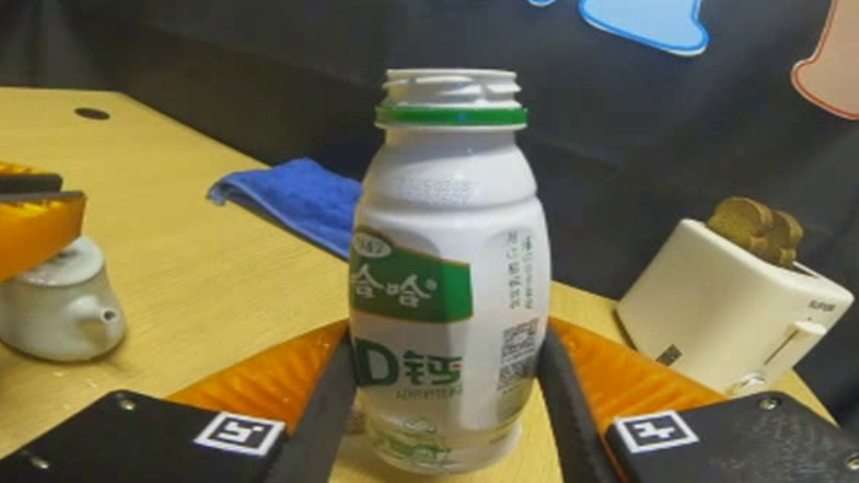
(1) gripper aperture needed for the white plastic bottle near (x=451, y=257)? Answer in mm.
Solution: approximately 53 mm
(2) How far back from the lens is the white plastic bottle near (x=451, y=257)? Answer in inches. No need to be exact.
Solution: approximately 4 in
